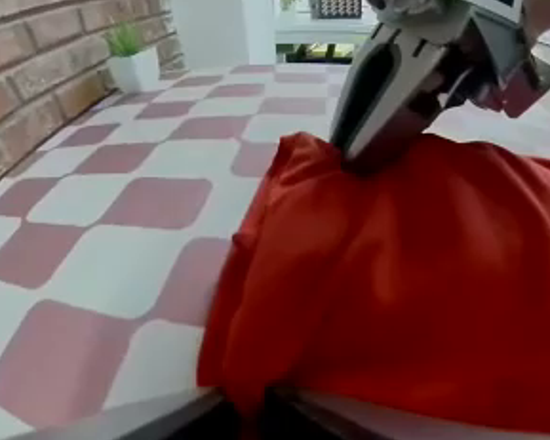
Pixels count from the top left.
- am i right that the spot at (372, 130) is further from camera than the spot at (189, 159)
Reply YES or NO.
- NO
- am i right that the spot at (259, 145) is further from camera than the spot at (158, 189)
Reply YES or NO.
- YES
- am i right that the spot at (46, 16) is further from camera than the spot at (195, 202)
Reply YES or NO.
- YES
- Camera-to-spot at (130, 20) range? Reply in plain English.
- I'd say 50.6 centimetres.
- I'm wondering how far the spot at (259, 145) is from the spot at (372, 130). Reply in plain English.
- Somewhere around 12.6 centimetres.
